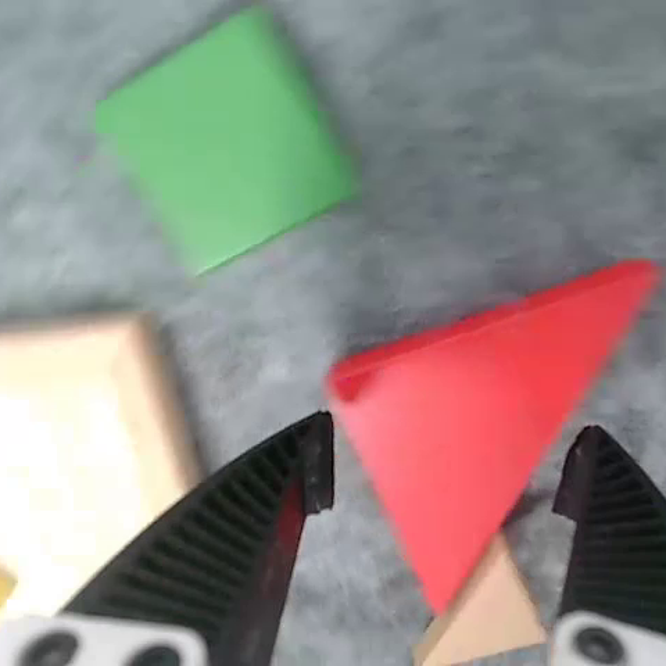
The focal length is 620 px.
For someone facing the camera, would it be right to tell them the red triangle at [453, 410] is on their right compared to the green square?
no
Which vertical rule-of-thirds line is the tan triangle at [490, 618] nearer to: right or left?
right
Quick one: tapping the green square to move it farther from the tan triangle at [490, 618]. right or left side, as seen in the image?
right
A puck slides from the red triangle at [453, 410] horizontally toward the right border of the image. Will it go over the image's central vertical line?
no
